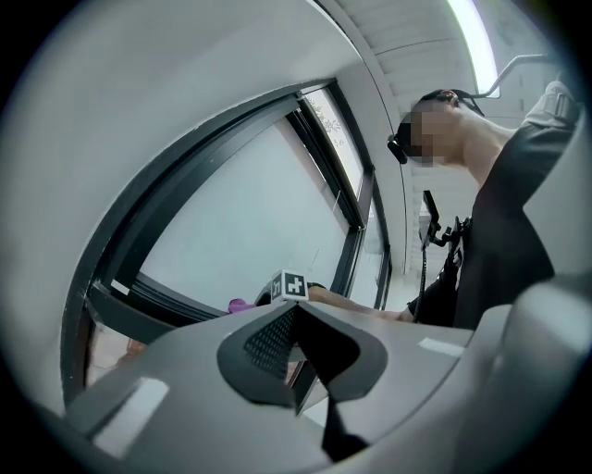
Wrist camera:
**How much extra distance from the camera does the surface at <381, 294> have compared with the surface at <209, 288>?
A. 201.6cm
B. 127.9cm**
A

**How much distance separates the camera from the surface at <309, 255>?
A. 125.0cm
B. 64.5cm**
B

**Could you estimate how far the surface at <256, 225> is from the camera?
A. 72.4cm
B. 43.0cm**
B

**What's the camera's distance to the surface at <258, 229>?
A. 22.6cm
B. 43.7cm
C. 84.3cm**
B

